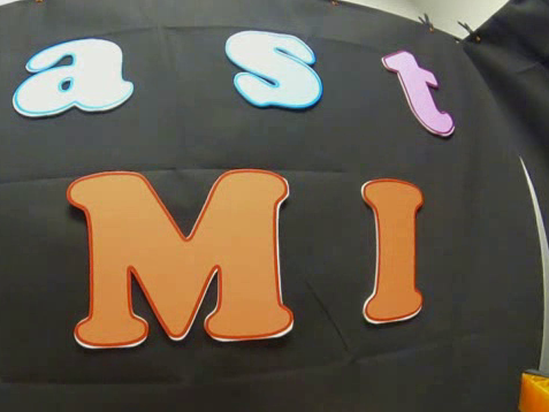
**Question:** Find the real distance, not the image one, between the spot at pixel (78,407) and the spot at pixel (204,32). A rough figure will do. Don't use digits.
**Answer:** Eighty-nine centimetres

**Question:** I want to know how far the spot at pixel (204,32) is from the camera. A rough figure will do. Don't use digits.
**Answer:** Seventy-two centimetres

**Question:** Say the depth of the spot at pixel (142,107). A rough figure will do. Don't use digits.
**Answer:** Sixty-three centimetres

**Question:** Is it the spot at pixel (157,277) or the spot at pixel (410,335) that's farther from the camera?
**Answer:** The spot at pixel (410,335)

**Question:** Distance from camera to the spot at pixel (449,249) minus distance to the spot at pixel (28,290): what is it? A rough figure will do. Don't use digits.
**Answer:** Twenty-eight centimetres

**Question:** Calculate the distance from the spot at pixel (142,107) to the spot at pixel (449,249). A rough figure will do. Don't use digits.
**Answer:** Seventy centimetres

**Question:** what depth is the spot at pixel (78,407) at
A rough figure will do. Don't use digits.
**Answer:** Forty-seven centimetres

